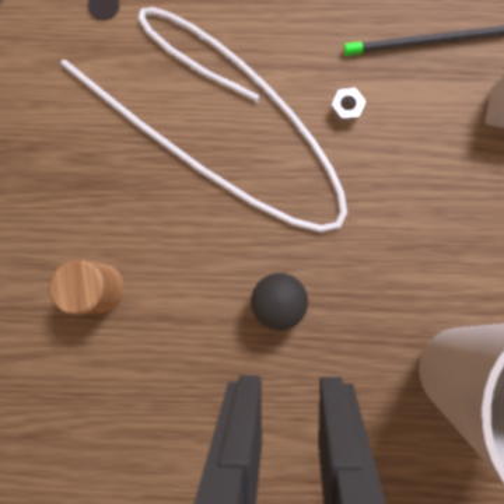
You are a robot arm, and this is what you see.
Question: If the end effector should aim straight at the nut, what in-plane move is needed in cm?
Answer: right: 4.0 centimetres; up: 11.9 centimetres

Question: Give the distance from the end effector fingertips to the cylinder. Measure in cm.
Answer: 15.7 centimetres

Question: distance camera the ball
Measure in cm.
Answer: 22.0 centimetres

Question: Would the pencil remain out ahead of the end effector after it moves 9.7 centimetres forward? Write 1 for yes and 0 for no.
Answer: 1

Question: Along the tool's pointing axis, how far past the tip is the nut in cm?
Answer: 17.6 centimetres

Question: gap between jaw tips and the coin in cm?
Answer: 30.5 centimetres

Question: The pencil: lateral and vertical shift needed to align the TCP in cm?
Answer: right: 9.4 centimetres; up: 15.9 centimetres

